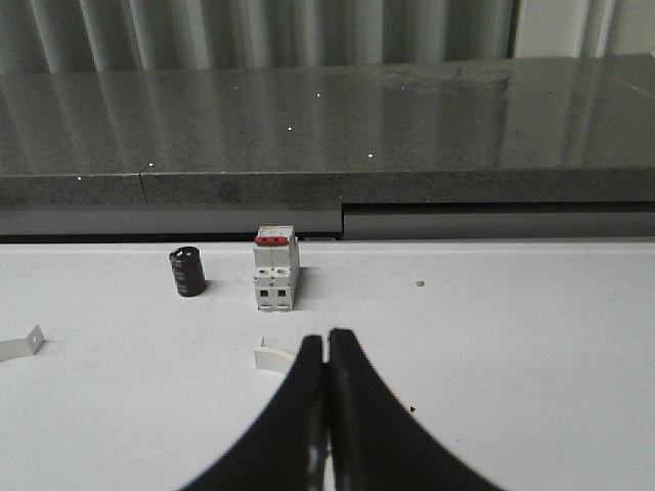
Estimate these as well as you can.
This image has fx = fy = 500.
distance from point <470, 322> to point <134, 125>? Tell me briefly. Answer: The real-world distance between point <470, 322> and point <134, 125> is approximately 53.9cm.
What is the depth value of point <248, 300>? Tell me briefly. Answer: In camera coordinates, point <248, 300> has a depth of 52.0cm.
Tell me the distance from the camera to point <572, 473>. Tell me briefly. Answer: The estimated depth of point <572, 473> from the camera is 33.8cm.
In this image, which is closer: point <134, 125> or point <470, 322>? Use a full sentence. Answer: Out of point <134, 125> and point <470, 322>, closest to the camera is point <470, 322>.
Range to point <578, 188>? Tell me briefly. Answer: Point <578, 188> sits 53.7cm from the camera.
What's the camera's distance to point <70, 351>? Tell me briefly. Answer: The depth of point <70, 351> is 46.9cm.
